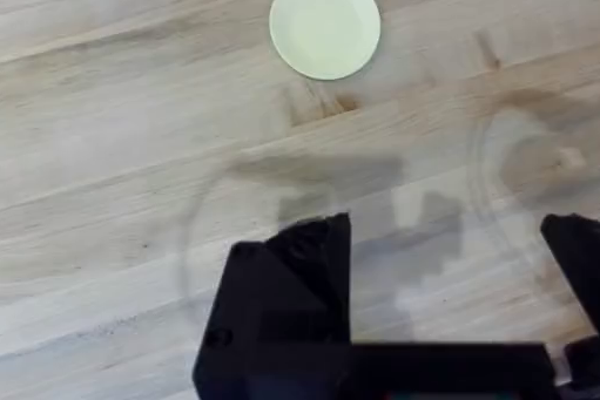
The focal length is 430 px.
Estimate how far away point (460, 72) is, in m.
0.466
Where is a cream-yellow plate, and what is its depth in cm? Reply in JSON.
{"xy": [323, 12], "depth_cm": 44.5}
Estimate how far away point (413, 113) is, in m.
0.461
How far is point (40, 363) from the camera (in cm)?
42.4
